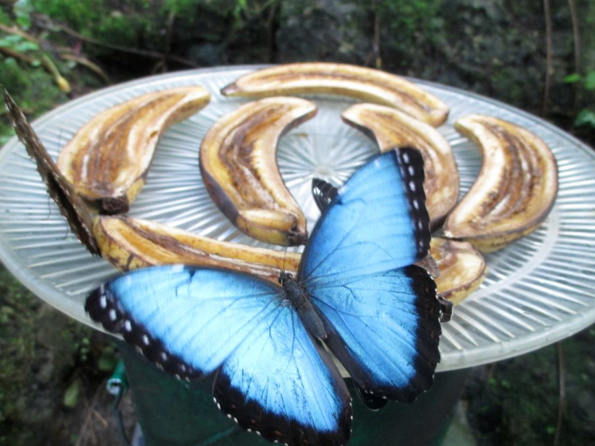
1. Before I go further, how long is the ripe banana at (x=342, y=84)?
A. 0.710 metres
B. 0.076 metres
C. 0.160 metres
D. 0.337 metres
C. 0.160 metres
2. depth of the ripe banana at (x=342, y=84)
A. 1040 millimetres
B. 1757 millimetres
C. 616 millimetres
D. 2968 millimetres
C. 616 millimetres
